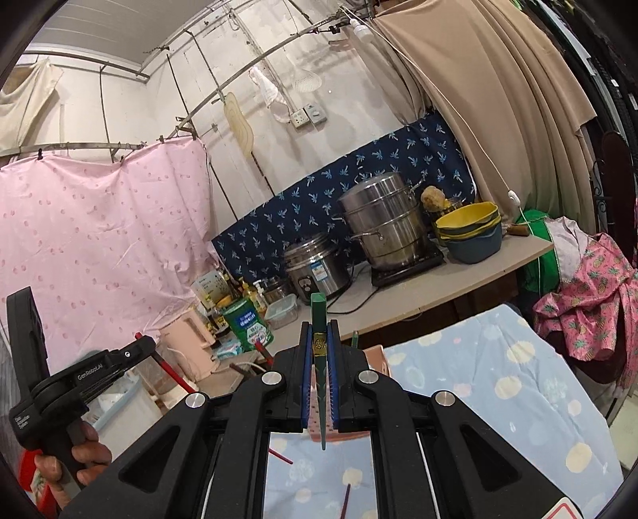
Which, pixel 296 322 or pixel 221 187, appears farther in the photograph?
pixel 221 187

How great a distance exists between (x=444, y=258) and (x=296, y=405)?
91.2 cm

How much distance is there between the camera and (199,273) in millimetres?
1266

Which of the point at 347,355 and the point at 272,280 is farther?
the point at 272,280

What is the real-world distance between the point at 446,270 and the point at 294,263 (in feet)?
1.963

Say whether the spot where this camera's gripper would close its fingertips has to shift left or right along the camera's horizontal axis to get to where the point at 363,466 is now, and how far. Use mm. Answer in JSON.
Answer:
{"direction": "right", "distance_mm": 66}

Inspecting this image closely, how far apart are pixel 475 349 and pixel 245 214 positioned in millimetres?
1335

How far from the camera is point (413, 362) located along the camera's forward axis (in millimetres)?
486

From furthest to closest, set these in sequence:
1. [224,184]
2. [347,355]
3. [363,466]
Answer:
1. [224,184]
2. [363,466]
3. [347,355]

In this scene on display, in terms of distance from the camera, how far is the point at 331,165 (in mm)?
1120

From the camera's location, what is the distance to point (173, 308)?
3.220 feet

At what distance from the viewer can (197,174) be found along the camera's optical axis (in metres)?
1.259

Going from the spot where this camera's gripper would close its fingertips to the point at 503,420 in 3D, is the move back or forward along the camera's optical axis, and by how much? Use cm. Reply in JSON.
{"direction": "forward", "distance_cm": 11.0}

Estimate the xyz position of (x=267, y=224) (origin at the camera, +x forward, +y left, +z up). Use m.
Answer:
(1.285, 0.283, 0.231)

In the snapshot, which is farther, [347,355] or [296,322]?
[296,322]

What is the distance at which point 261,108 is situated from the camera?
1.187 meters

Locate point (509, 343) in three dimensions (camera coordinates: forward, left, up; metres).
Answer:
(0.368, -0.372, -0.149)

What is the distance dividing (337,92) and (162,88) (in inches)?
53.66

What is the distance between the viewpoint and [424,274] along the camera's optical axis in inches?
31.84

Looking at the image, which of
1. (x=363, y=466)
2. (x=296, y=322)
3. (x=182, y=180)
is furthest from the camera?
(x=182, y=180)

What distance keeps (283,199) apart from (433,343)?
3.250ft

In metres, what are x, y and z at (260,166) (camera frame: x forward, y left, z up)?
(1.299, 0.346, 0.582)

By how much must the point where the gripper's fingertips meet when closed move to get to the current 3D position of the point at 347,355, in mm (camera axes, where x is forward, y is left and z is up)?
(-36, -10, 2)

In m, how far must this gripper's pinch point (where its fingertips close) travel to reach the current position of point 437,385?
0.384

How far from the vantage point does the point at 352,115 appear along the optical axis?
3.703 feet

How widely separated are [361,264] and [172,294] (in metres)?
0.956

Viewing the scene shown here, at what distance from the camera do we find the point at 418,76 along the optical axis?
2.617 ft
